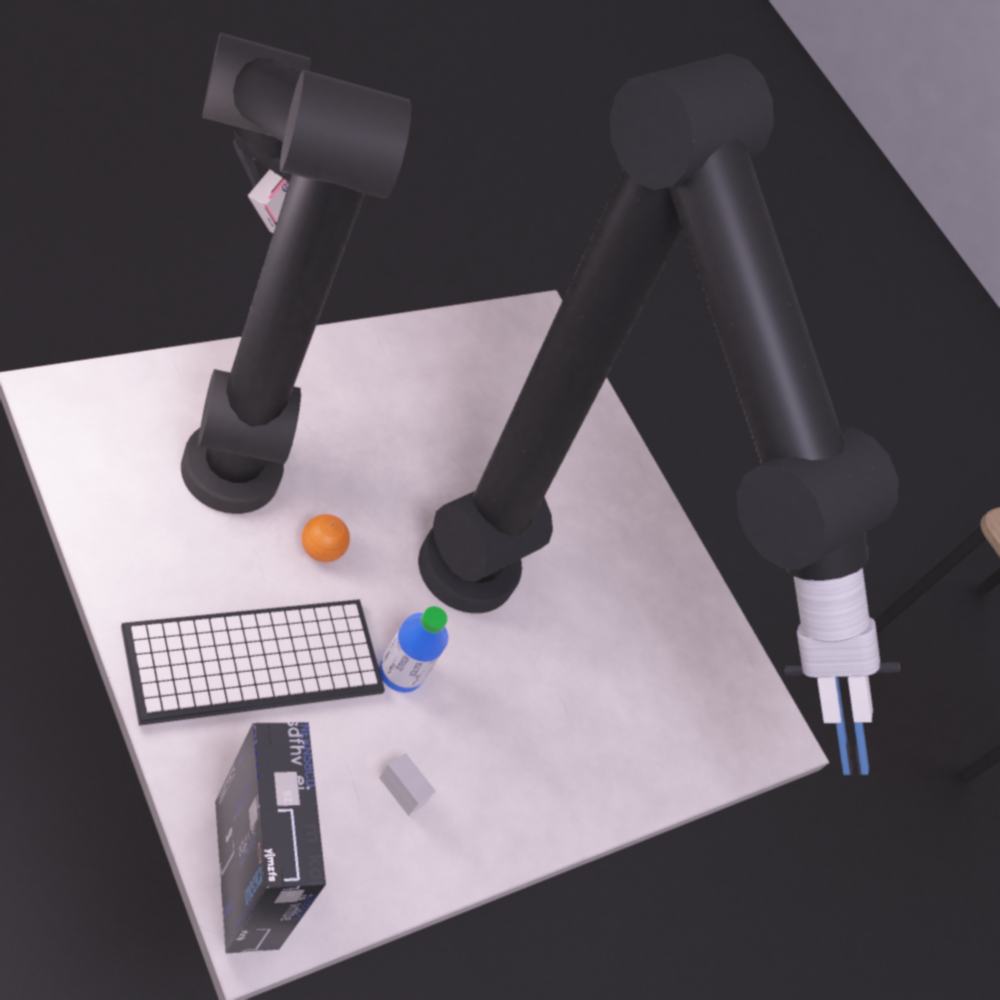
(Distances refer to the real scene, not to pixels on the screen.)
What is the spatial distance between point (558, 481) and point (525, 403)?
0.444 meters

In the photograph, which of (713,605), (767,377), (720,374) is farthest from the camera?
(720,374)

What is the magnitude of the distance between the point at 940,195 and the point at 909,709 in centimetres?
177.1

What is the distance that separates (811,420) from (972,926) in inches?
77.91

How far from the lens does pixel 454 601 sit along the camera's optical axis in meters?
1.862

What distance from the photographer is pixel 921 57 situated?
4187 millimetres

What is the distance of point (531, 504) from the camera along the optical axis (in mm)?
1744

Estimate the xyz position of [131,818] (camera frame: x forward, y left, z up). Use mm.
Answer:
(2457, 635, -549)

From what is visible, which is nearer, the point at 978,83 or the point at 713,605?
the point at 713,605

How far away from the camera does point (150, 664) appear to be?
5.483 feet

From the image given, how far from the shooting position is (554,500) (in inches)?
80.33

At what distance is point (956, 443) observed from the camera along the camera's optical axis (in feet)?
12.282

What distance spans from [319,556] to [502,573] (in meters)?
0.247

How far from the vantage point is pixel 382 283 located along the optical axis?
3.357 metres

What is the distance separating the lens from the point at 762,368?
52.17 inches

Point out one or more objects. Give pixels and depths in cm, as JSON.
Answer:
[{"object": "box", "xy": [269, 837], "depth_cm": 139.8}, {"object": "block", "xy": [407, 784], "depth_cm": 167.2}]

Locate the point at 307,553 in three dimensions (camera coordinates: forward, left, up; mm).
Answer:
(1827, 247, -69)

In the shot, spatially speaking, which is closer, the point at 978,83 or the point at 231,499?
the point at 231,499
